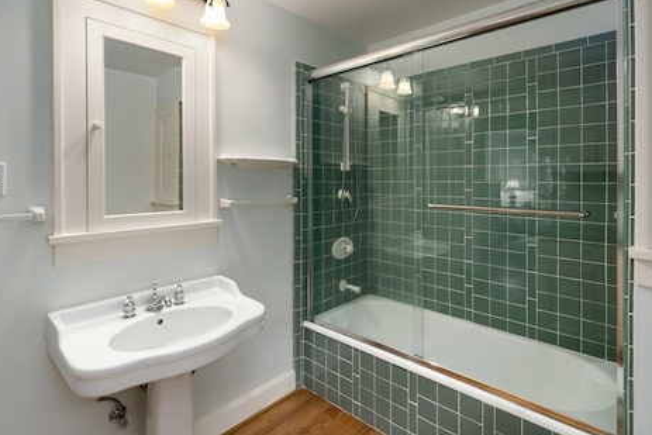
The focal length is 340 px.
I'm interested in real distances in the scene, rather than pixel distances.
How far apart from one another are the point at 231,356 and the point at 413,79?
6.25ft

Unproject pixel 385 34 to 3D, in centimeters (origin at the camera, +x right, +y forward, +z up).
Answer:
(44, 239, 136)

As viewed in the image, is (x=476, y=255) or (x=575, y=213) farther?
(x=476, y=255)

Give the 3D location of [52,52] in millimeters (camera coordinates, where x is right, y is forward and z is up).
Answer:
(-1016, 1223, 618)

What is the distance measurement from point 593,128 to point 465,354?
1.49 meters

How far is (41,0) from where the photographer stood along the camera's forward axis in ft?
3.89

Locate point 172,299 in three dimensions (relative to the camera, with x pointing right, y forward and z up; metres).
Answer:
(-0.70, 1.62, -0.36)

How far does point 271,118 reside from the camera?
6.53 feet

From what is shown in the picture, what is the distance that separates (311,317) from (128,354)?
1273 millimetres

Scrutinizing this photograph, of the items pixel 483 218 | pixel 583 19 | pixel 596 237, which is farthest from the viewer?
pixel 483 218

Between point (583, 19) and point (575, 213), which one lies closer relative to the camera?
point (583, 19)

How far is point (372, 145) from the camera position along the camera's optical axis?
7.68ft

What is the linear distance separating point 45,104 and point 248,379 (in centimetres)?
164

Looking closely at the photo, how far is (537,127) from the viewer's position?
1.97 meters

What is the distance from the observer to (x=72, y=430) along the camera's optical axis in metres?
1.43

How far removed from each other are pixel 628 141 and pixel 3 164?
6.82ft

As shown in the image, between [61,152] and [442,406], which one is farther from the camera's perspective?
[442,406]

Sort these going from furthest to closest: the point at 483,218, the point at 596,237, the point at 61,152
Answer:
the point at 483,218 → the point at 596,237 → the point at 61,152

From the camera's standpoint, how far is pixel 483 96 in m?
2.13

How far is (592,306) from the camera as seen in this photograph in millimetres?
1916

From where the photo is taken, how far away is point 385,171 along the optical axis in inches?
93.7

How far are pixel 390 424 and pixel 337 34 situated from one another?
2.42 metres

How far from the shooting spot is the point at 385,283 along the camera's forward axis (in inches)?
99.9
